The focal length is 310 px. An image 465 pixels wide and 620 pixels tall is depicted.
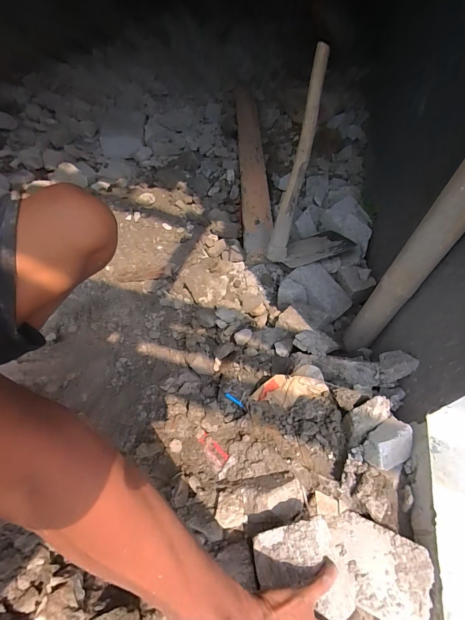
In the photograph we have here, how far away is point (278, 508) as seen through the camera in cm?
45.5

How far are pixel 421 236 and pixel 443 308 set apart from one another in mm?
142

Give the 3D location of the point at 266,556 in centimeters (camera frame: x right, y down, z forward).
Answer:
(4.4, 31.2, 39.9)

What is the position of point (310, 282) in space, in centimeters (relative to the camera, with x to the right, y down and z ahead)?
(24.0, -8.4, 96.6)

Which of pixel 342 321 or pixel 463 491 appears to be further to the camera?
pixel 342 321

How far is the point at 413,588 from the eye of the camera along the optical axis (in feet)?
1.361

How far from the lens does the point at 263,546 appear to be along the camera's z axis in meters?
0.405

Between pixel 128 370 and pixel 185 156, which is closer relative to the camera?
pixel 128 370

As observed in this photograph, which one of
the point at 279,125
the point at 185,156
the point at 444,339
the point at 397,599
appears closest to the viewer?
the point at 397,599

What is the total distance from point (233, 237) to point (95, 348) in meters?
0.684

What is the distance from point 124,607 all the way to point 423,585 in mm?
390

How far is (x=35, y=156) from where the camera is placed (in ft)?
4.385

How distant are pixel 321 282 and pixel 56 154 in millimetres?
1290

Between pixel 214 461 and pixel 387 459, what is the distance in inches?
11.36

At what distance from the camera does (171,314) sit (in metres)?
0.873

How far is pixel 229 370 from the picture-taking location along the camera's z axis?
0.691 m

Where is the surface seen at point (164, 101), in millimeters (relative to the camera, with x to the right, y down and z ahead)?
(-414, -1261, 1905)

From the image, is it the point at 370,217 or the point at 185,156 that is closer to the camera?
the point at 370,217

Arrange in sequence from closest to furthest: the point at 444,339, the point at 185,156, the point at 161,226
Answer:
the point at 444,339, the point at 161,226, the point at 185,156

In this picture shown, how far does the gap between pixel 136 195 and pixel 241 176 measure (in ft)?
1.541

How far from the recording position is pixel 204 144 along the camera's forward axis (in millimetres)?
1586

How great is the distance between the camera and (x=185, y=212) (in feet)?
4.063

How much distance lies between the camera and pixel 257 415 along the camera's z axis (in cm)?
61.5
